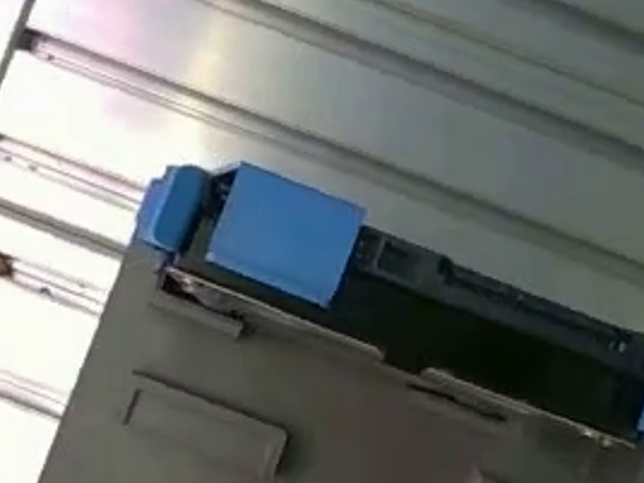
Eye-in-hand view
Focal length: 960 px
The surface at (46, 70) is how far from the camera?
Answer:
Relative to the camera, the surface at (46, 70) sits at a depth of 13.5 in.
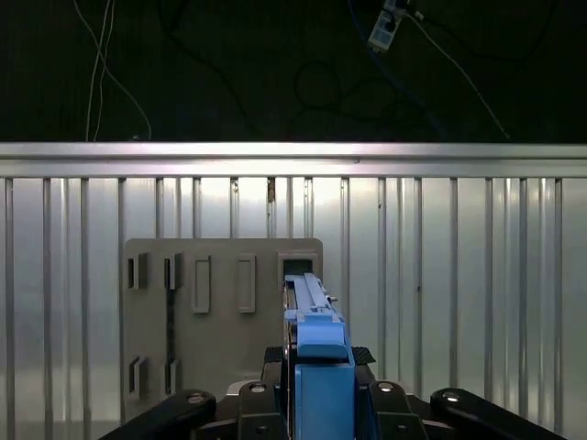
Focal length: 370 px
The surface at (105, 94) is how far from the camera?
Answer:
Relative to the camera, the surface at (105, 94) sits at a depth of 47.8 in.
